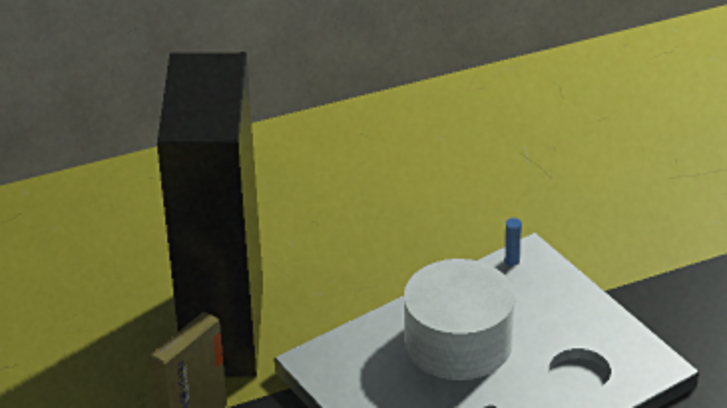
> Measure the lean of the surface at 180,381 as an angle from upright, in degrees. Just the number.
0
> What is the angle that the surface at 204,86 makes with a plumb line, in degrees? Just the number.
90
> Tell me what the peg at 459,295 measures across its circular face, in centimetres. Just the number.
5.1
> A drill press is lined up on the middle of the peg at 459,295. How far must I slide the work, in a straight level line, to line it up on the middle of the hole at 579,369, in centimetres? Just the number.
5.9
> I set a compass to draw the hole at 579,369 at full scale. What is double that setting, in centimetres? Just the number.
2.9
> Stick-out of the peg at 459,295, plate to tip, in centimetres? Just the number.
3.0
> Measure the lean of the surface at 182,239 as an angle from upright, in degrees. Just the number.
0
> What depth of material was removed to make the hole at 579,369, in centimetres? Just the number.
0.7
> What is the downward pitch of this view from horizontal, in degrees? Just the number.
40
